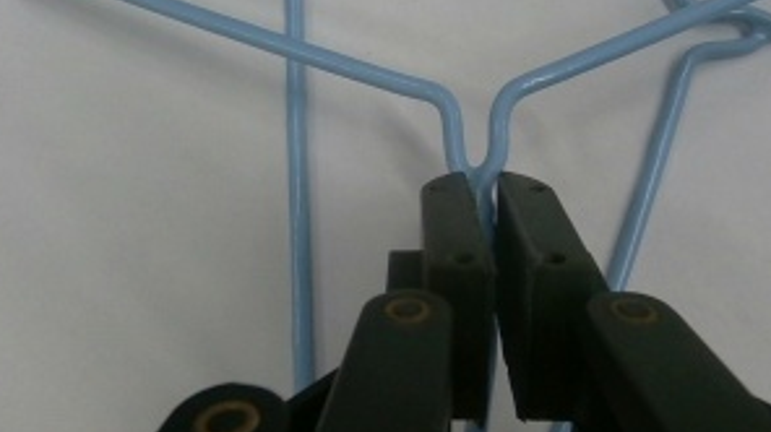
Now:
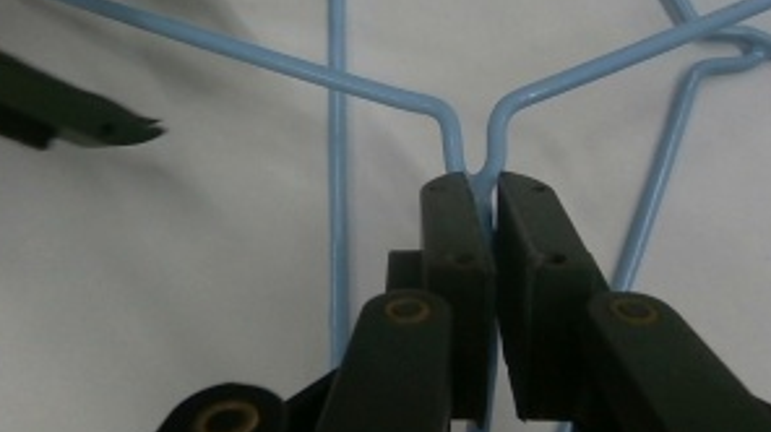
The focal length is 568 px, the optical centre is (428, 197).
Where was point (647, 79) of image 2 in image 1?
[643, 60]
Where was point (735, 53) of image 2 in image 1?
[735, 35]
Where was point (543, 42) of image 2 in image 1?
[532, 20]
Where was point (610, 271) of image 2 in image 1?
[606, 264]
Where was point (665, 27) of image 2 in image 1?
[661, 9]
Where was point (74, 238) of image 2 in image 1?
[38, 221]
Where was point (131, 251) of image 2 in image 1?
[97, 236]
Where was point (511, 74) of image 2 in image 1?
[498, 53]
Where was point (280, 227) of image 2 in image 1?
[252, 213]
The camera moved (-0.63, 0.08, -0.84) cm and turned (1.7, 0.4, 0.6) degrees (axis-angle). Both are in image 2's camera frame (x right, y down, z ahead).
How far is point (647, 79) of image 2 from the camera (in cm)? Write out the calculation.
In image 1: (643, 60)
Lens distortion: small
Corrected for the turn = (643, 60) rotated by (-1.7, -0.4, -0.6) degrees = (636, 76)
Parallax in x = 636 - 647 = -11 px
Pixels from centre = 636 - 428 = 208 px
Depth = (focal length * move right - pixels from centre * move ahead) / parallax = (568 * (-0.63) - 208 * (-0.84)) / (-11) = (-357.84 - (-174.72)) / (-11) = -183.12 / (-11) = 16.6 cm
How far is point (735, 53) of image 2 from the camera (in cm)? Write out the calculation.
In image 1: (735, 35)
Lens distortion: small
Corrected for the turn = (735, 35) rotated by (-1.7, -0.4, -0.6) degrees = (726, 51)
Parallax in x = 726 - 735 = -9 px, too small to triangulate
Depth by eye: about 15.8 cm
